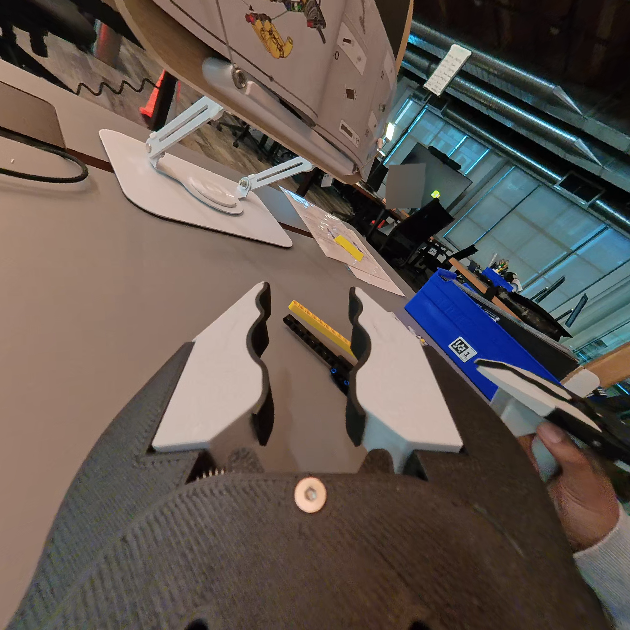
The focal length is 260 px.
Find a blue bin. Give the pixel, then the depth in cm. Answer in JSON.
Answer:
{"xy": [470, 334], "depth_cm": 48.0}

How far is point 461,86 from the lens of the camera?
4.707 meters

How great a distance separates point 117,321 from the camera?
0.165 m

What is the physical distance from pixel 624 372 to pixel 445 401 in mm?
3015

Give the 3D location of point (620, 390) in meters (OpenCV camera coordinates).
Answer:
(3.974, 0.983, 3.437)

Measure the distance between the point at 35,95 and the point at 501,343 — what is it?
0.693 meters

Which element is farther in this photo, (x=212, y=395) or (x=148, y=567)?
(x=212, y=395)

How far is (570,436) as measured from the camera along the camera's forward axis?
249mm

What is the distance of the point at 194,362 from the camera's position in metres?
0.085

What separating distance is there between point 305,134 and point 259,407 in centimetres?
27.1

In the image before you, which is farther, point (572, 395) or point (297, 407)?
point (572, 395)

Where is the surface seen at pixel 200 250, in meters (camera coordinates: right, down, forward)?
(-0.116, -0.065, 0.268)

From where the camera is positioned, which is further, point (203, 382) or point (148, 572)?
point (203, 382)

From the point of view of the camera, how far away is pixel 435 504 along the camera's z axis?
0.161 feet

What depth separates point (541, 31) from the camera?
10.748 feet

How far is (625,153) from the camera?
3.618 m

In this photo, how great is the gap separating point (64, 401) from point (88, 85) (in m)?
3.184

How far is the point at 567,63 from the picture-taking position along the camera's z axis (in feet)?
11.048
